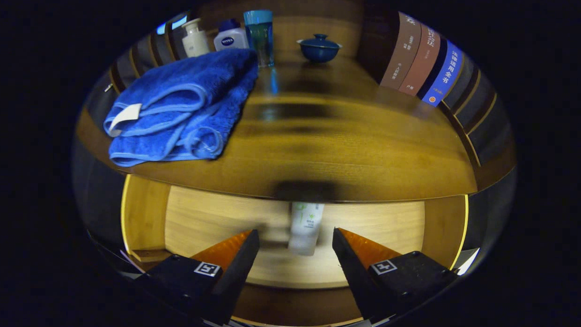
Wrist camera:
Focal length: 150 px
between the spot at (410, 221) and the spot at (327, 162) which is further from camera
spot at (410, 221)
which is nearer, the spot at (325, 280) or the countertop seen at (349, 150)
countertop seen at (349, 150)
What is the distance between the camera and the spot at (253, 172)? I need it in millimeters. Digits only.
117
The spot at (201, 91) vs the spot at (172, 193), which is nearer the lens?
spot at (201, 91)
What depth does the camera see the spot at (191, 102) at? I need it in millimeters. Digits only.
95
What's the straight distance from the countertop seen at (349, 150) over to the spot at (410, 221)? I need it in millimeters. Digits only.
209
